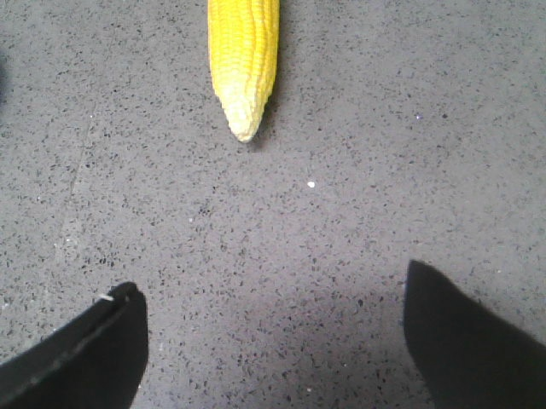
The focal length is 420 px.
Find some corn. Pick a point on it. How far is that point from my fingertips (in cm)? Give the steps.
Where the fingertips would meet: pixel (281, 309), depth: about 11.7 cm
Corn: pixel (243, 25), depth: about 26.4 cm
Forward = object depth - fingertip depth = 26.4 - 11.7 = 14.7 cm
Right of the fingertips: about -2.0 cm
Down from the fingertips: about -13.7 cm
Straight-line distance = sqrt(forward^2 + right^2 + down^2) = sqrt(14.7^2 + (-2.0)^2 + (-13.7)^2) = 20.2 cm
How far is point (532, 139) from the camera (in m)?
0.27
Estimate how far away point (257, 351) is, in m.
0.22
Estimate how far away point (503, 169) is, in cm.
26.3
